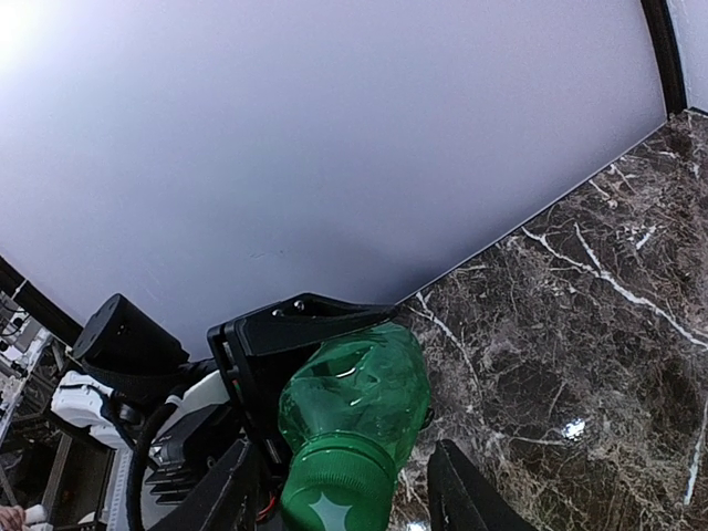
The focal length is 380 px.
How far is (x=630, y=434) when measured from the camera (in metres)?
0.22

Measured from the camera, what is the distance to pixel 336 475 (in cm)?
8.6

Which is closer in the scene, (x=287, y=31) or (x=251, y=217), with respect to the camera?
(x=287, y=31)

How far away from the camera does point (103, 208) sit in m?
0.41

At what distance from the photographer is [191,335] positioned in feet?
1.78

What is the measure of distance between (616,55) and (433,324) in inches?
18.05

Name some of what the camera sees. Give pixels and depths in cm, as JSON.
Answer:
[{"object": "green cap", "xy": [333, 503], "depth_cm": 8.1}]

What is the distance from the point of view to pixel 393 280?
1.728ft

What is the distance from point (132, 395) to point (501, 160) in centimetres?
47.0

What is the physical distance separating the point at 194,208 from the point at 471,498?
442mm

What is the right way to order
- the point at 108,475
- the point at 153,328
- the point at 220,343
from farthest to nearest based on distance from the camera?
the point at 108,475 > the point at 153,328 > the point at 220,343

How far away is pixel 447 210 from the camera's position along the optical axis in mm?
479

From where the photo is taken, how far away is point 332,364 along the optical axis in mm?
147

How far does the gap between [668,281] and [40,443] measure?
12.774 ft

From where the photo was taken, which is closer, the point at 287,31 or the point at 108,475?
the point at 287,31

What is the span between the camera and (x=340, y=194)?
44.9cm

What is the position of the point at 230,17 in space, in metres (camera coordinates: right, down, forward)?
(-0.116, -0.256, 0.320)

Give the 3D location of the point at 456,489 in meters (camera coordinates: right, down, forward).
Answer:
(0.025, 0.049, 0.071)
